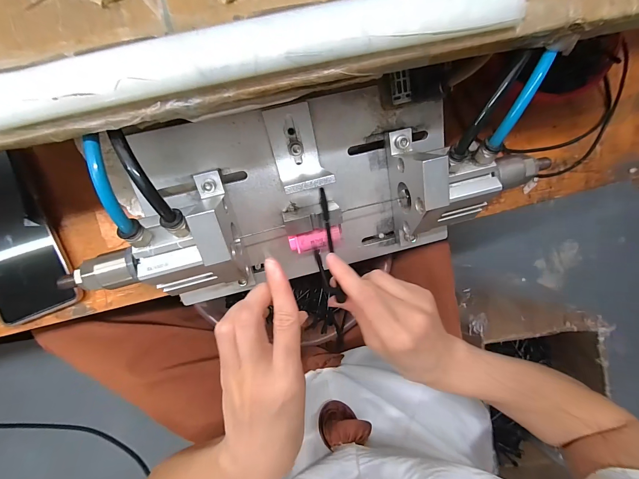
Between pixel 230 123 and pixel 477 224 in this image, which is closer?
pixel 230 123

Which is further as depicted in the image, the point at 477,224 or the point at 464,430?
the point at 477,224

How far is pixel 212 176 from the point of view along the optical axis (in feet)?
0.773

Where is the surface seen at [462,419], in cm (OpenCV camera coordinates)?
(17.8, 22.4, 36.2)

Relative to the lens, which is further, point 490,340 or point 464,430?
point 490,340

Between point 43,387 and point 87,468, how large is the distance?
805 millimetres

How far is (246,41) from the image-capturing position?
0.487 ft

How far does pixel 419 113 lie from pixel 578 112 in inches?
8.17

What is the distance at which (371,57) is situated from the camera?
16.4 centimetres

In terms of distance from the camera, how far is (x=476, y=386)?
259mm

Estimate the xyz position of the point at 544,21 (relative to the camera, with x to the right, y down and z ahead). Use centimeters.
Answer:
(13.0, -12.6, 16.8)

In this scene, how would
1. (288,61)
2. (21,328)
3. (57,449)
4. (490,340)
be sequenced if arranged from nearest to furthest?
1. (288,61)
2. (21,328)
3. (490,340)
4. (57,449)

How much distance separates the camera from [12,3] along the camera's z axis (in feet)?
0.496

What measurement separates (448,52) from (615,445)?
36.2 cm

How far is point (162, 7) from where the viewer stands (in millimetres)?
158

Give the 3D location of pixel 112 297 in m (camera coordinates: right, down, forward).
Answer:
(-0.211, 0.059, 0.296)

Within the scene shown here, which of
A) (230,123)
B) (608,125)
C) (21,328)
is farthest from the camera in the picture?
(608,125)

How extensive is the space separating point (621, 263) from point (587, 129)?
1.271 metres

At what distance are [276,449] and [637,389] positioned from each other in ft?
6.176

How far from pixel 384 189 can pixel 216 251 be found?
163 mm

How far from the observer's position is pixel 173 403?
1.234 ft

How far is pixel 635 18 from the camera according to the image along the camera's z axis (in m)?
0.176

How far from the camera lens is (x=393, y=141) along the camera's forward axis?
0.826 ft
